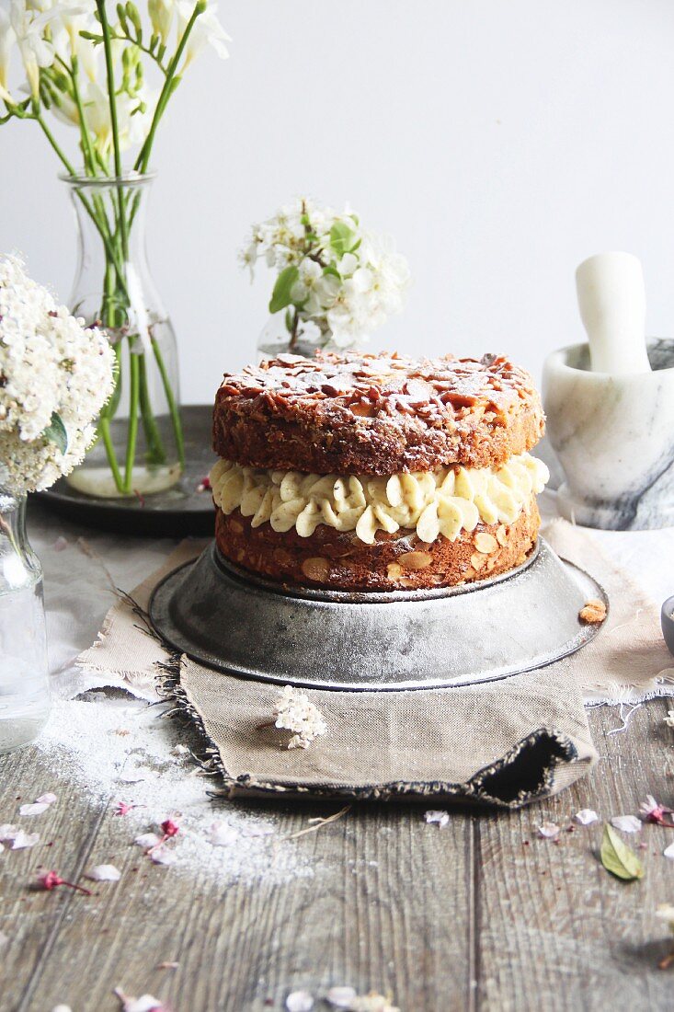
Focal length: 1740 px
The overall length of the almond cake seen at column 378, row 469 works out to 8 inches.
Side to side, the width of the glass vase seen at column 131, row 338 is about 3 inches.
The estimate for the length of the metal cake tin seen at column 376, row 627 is 10 inches.
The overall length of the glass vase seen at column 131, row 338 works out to 9 inches.
